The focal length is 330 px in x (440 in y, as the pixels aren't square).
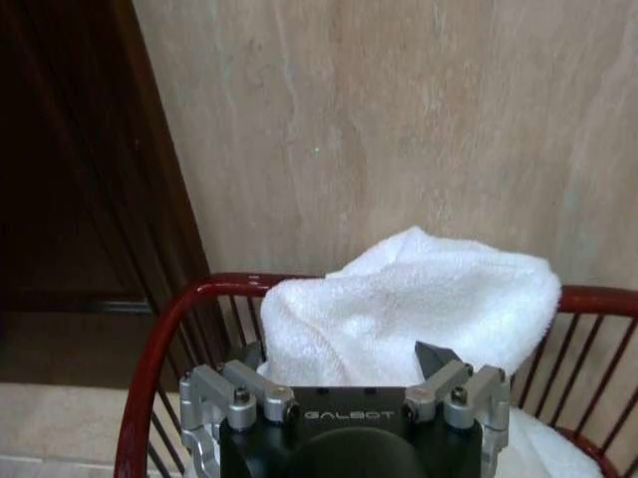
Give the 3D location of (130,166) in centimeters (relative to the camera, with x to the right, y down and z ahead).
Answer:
(-15.6, -4.6, 25.6)

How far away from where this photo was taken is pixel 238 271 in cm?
32.4

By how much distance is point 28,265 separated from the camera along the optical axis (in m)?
0.502

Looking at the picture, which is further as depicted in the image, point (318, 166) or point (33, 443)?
point (33, 443)

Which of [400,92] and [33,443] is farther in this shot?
[33,443]

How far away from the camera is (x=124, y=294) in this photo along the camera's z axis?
50.3 cm

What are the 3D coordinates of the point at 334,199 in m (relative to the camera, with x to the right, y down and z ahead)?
(0.009, -0.027, 0.272)

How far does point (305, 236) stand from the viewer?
0.964 feet

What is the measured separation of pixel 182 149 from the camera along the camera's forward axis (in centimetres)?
26.4

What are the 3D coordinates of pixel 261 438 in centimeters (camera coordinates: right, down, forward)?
(-2.3, 5.3, 11.6)

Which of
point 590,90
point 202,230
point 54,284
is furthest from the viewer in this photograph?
point 54,284

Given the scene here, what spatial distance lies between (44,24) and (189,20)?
0.235 m

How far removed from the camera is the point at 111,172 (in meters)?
0.398

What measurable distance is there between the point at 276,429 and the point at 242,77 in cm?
18.2

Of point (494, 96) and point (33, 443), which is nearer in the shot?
point (494, 96)

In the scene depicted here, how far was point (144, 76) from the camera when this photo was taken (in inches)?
9.01

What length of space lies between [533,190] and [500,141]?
0.043 meters

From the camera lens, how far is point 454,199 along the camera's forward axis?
0.849ft

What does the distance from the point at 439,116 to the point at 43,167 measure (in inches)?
18.95

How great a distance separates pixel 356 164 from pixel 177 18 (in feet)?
0.477

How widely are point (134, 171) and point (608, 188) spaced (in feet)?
1.191

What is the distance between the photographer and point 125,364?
1.930ft

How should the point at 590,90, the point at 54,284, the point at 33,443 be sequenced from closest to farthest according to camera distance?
the point at 590,90 → the point at 54,284 → the point at 33,443
